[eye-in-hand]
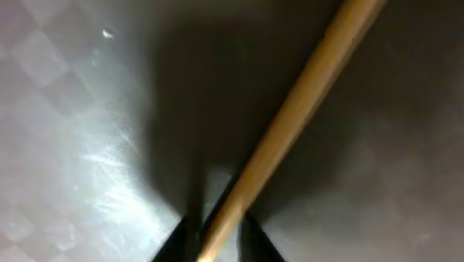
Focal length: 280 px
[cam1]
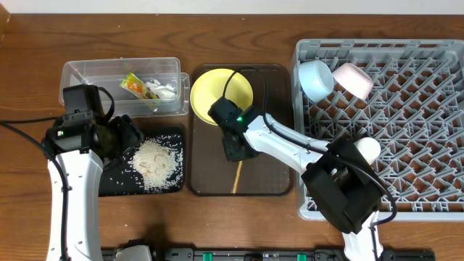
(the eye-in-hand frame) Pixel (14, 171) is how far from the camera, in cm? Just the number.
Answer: 8.7
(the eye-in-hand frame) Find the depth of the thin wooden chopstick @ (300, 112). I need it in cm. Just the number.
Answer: 8.1
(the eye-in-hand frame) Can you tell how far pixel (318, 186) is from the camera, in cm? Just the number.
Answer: 9.4
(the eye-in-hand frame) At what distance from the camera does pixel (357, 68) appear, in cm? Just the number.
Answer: 8.1
